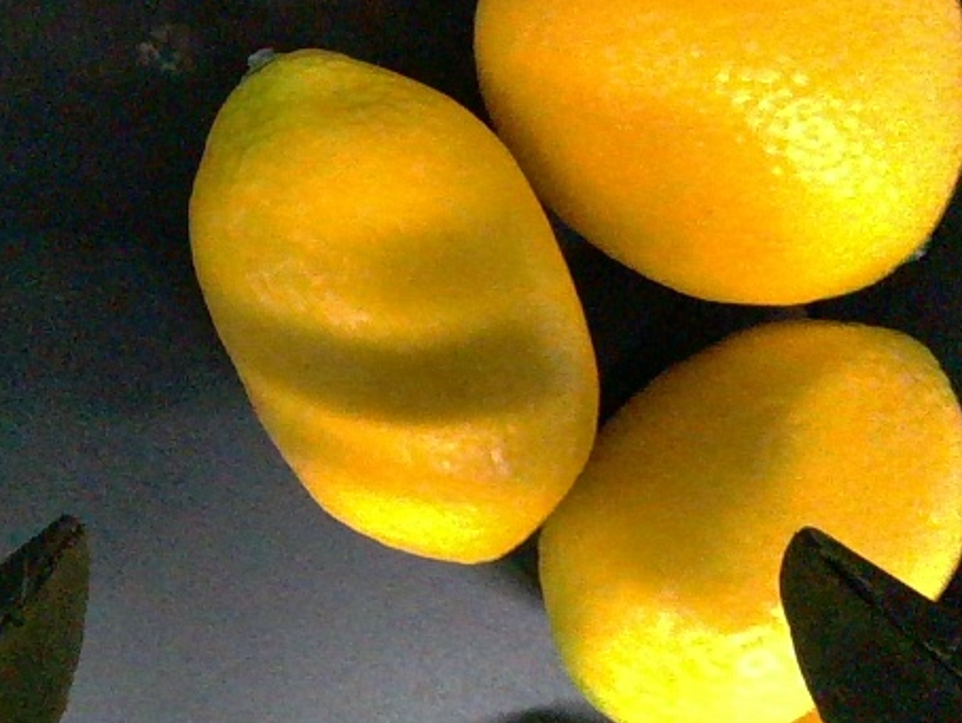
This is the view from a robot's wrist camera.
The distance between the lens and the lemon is 113 mm.
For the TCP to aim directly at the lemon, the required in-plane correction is 4 mm left and 21 mm up.
